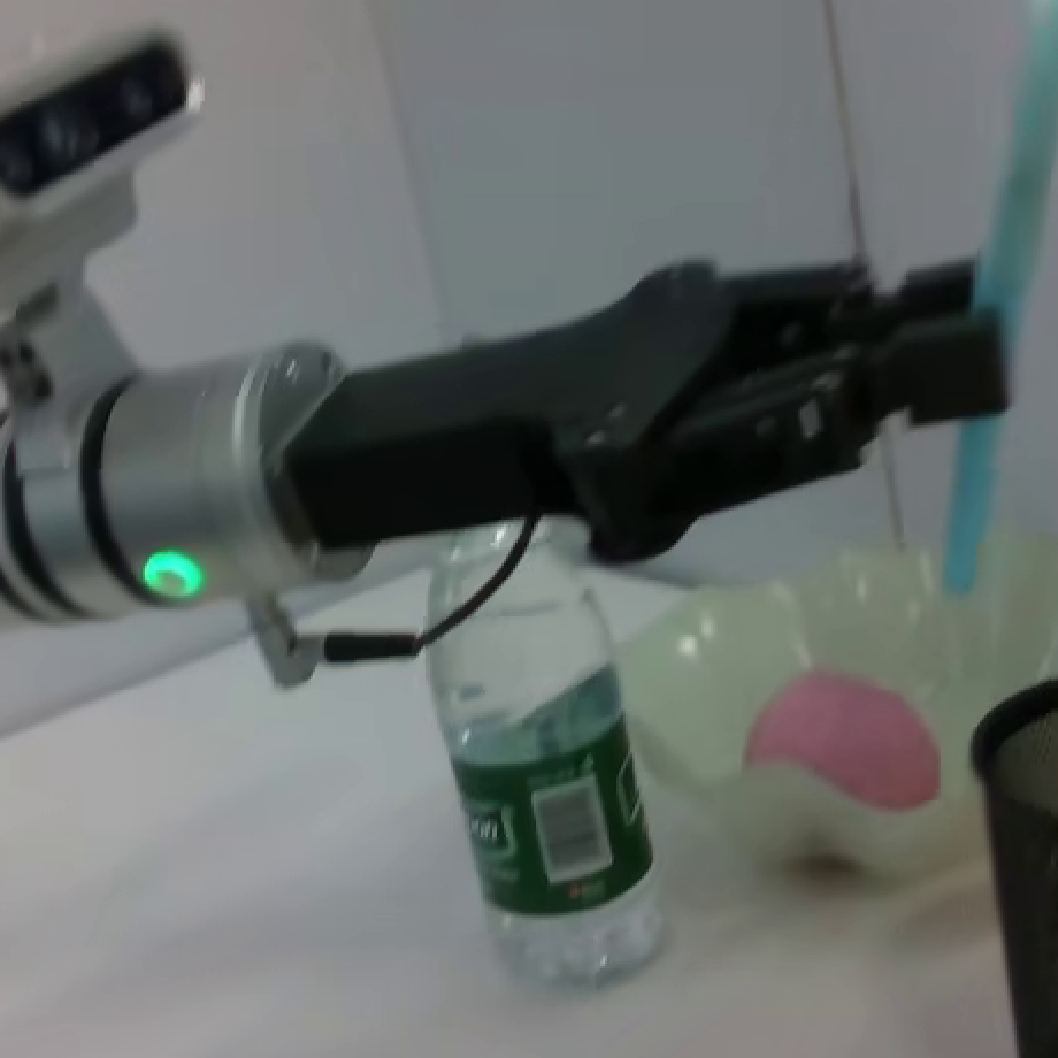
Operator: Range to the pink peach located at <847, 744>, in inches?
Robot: 18.3 inches
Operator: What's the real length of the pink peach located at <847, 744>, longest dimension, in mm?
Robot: 60 millimeters
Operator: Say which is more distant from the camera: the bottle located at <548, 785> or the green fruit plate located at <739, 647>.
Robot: the green fruit plate
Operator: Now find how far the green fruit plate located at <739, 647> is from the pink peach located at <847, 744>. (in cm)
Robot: 13.5 centimeters
